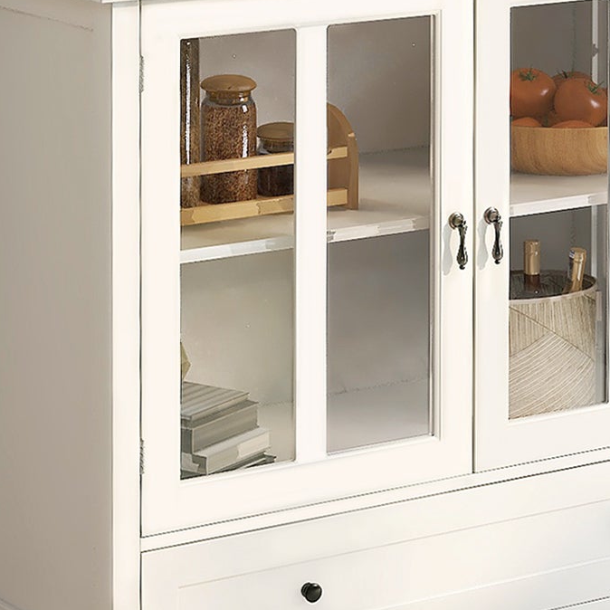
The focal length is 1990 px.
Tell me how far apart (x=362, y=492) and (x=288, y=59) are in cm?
58

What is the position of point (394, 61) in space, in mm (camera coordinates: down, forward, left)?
(-309, 2508, -113)

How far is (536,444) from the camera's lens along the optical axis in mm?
2743

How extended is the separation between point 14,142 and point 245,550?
60 centimetres

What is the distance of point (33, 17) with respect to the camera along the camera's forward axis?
2.49 m

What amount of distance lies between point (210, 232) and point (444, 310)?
37cm

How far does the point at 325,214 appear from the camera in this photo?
2529mm

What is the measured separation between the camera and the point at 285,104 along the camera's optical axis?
2.46 m

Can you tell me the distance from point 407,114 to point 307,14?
0.64 ft

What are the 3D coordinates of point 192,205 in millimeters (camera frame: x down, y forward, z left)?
(-121, 2433, 138)

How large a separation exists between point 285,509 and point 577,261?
0.55 meters

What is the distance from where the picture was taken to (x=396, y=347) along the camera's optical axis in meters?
2.60

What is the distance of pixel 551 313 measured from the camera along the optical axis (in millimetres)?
2744

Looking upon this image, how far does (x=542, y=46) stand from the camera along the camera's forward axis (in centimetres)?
265

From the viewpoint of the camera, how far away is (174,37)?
236cm

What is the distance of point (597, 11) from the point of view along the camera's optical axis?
2683 millimetres

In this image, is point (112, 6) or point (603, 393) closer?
point (112, 6)

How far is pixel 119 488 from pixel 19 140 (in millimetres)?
472

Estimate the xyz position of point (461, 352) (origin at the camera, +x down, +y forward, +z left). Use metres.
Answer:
(0.06, 2.66, -0.21)

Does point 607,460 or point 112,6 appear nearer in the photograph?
point 112,6
